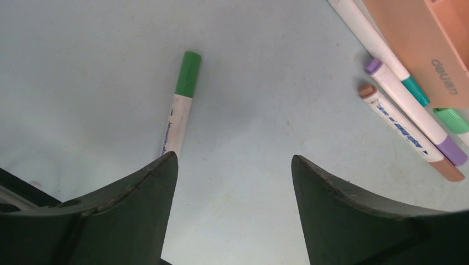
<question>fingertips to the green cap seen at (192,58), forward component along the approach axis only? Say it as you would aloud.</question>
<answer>sixty-three millimetres</answer>
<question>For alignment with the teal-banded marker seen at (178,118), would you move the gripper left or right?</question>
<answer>left</answer>
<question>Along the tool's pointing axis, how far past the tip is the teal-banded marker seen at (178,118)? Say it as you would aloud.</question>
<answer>thirty-six millimetres</answer>
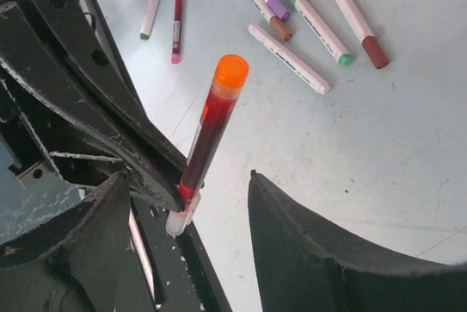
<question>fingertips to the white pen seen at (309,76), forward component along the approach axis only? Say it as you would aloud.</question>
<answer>one hundred ninety-three millimetres</answer>
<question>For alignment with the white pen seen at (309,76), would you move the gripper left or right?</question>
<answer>right</answer>
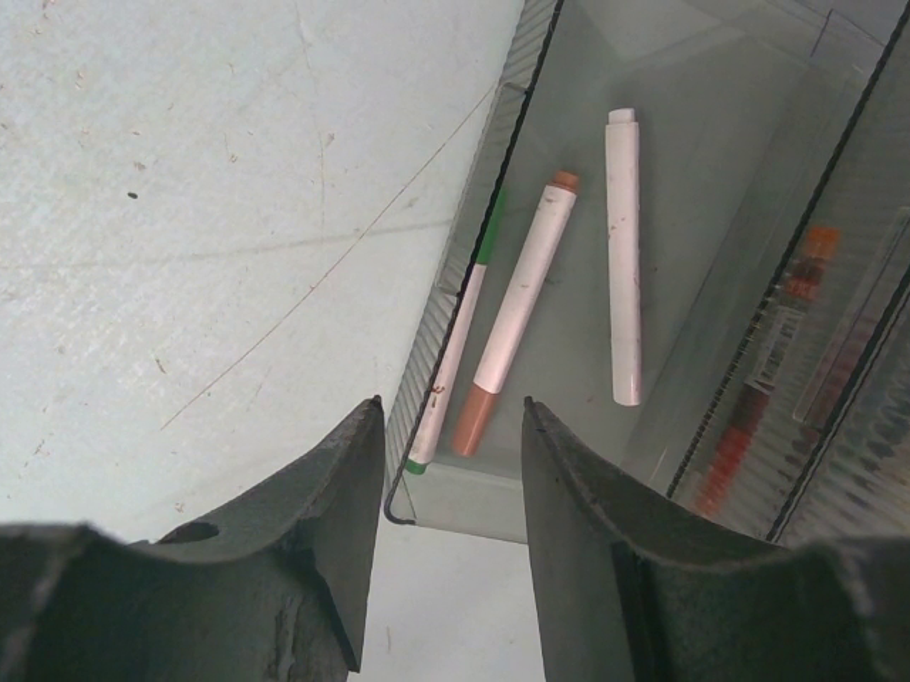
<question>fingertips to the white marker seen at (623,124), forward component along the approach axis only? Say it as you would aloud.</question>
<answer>one hundred thirty-two millimetres</answer>
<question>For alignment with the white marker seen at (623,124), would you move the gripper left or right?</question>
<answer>right</answer>
